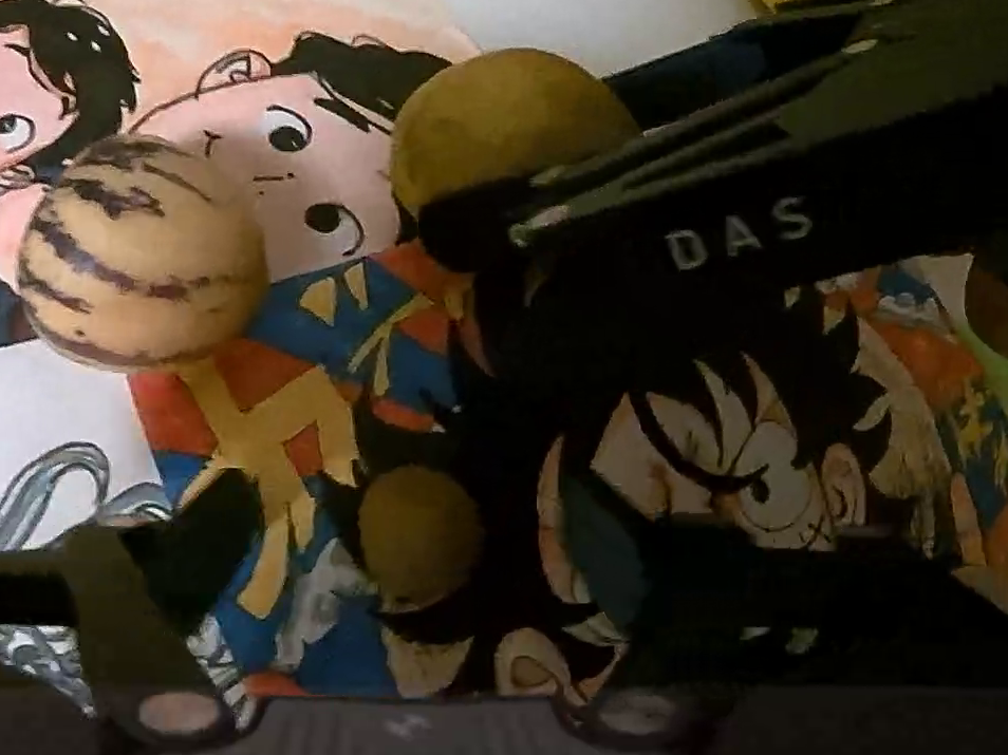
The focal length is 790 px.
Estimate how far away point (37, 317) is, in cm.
14.3
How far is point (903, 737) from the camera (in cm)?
4.9
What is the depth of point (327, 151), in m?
0.219
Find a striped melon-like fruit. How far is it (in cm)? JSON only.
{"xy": [140, 251], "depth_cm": 14.1}
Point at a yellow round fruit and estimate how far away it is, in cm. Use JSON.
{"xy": [504, 113], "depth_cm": 17.6}
